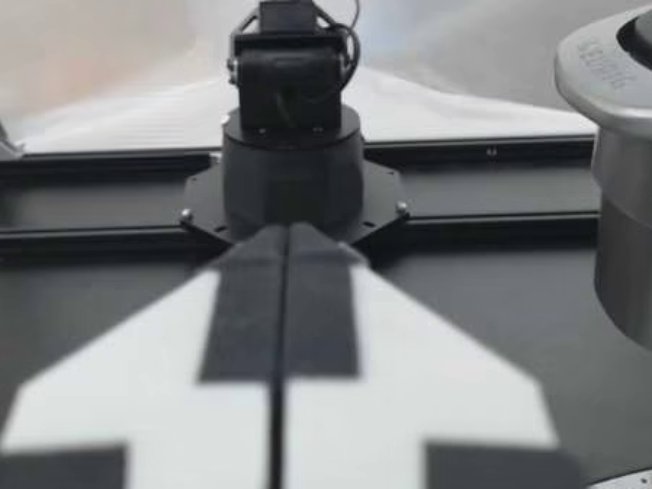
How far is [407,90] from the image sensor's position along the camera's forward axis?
109.8 cm

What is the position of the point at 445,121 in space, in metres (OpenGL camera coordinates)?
(0.139, 0.144, -1.092)

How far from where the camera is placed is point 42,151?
99.9 cm

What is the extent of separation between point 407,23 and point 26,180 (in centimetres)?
45.7

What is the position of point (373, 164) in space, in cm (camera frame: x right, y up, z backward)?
(4.7, 7.9, -92.0)

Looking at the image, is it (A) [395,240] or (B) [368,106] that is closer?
(A) [395,240]

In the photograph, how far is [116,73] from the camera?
3.255 ft

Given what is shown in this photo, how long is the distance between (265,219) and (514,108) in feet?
1.436

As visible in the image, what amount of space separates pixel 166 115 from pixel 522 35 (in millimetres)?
401

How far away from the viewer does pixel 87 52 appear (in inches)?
38.25

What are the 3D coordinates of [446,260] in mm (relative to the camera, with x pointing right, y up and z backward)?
(103, -14, -800)

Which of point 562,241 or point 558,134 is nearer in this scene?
point 562,241

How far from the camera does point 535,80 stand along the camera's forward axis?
3.442 feet

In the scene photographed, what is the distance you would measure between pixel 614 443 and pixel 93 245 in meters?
0.469

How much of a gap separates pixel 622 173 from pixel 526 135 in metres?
0.718

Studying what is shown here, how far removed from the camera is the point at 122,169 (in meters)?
0.980

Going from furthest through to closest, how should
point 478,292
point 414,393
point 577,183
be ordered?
point 577,183 > point 478,292 > point 414,393

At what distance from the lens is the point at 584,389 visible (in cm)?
63.4

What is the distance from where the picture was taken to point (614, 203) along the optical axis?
0.343 m

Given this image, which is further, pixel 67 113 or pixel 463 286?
pixel 67 113

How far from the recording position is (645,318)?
0.349 metres

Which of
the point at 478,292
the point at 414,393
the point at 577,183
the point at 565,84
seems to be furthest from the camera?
the point at 577,183

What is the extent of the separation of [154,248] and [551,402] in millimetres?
376
